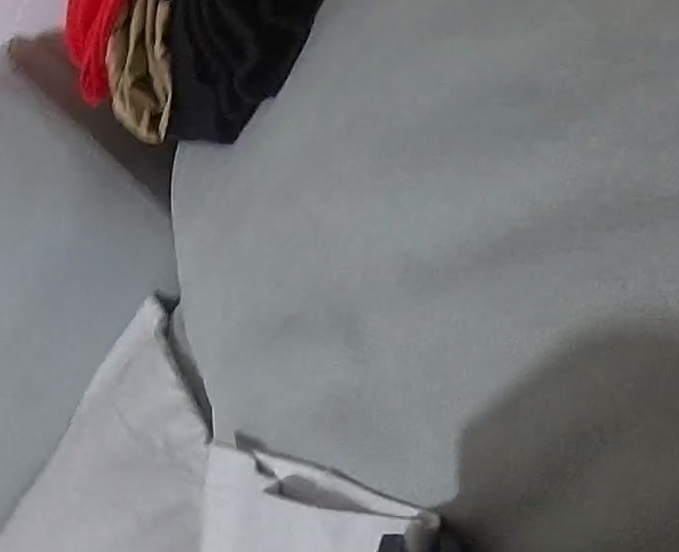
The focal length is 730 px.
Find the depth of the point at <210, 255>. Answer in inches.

15.5 inches

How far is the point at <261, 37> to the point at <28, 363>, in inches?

14.3 inches

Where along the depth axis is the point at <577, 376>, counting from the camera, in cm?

13.8 centimeters

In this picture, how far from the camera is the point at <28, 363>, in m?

0.576 meters

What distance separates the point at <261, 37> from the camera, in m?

0.363 meters

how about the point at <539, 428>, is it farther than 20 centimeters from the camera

No

